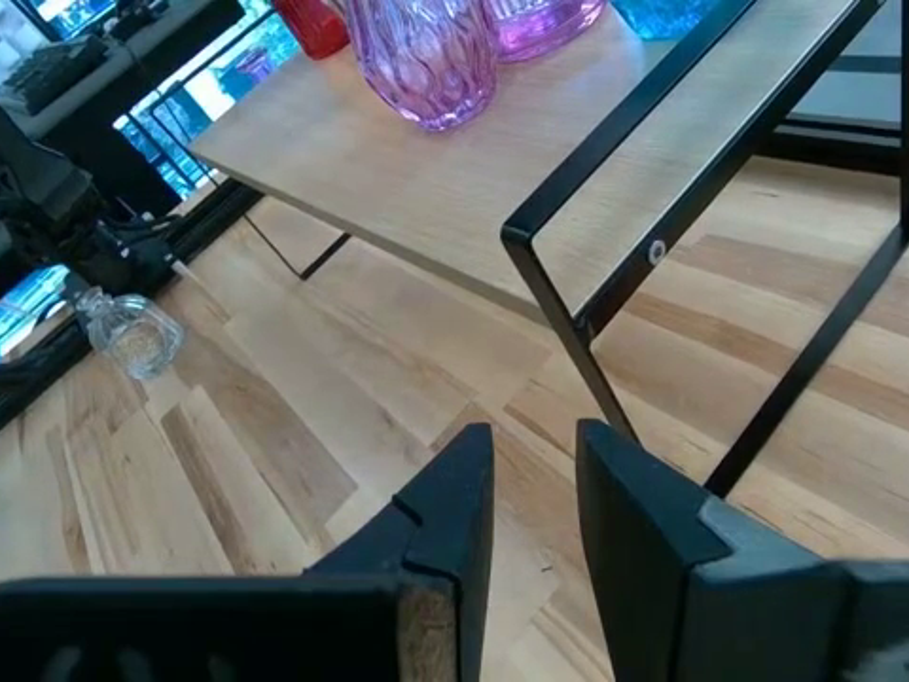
The vertical direction in the image that takes the gripper toward the wider ribbed pink-purple jar-shaped vase at <423, 40> is up.
For the wider ribbed pink-purple jar-shaped vase at <423, 40> to line up with the gripper, a person would need to move it in this view to the right.
